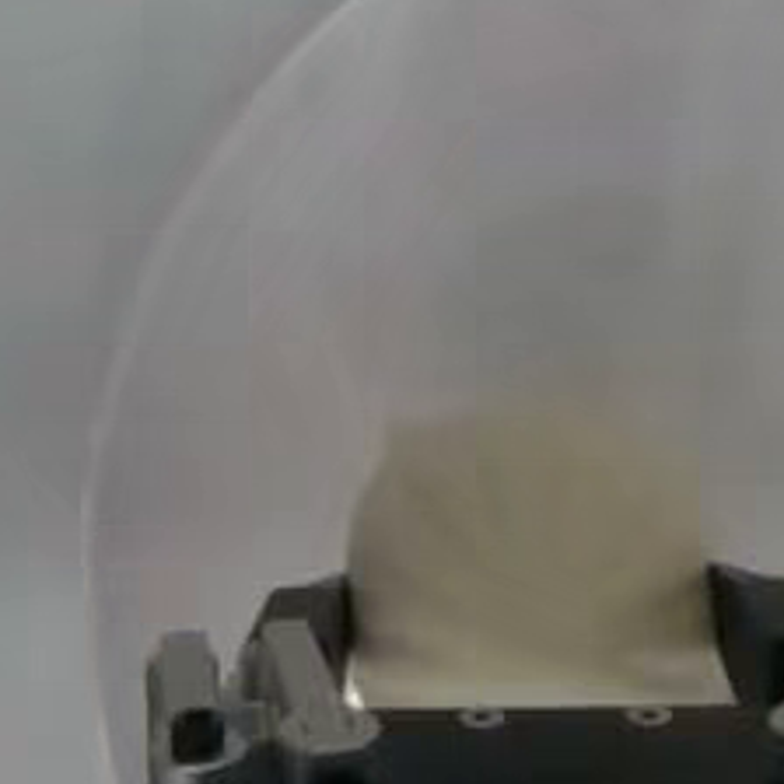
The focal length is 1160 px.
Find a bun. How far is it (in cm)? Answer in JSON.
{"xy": [530, 547], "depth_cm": 23.1}
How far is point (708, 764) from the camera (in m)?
0.151
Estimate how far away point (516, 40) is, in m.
0.250
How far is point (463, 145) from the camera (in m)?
0.256
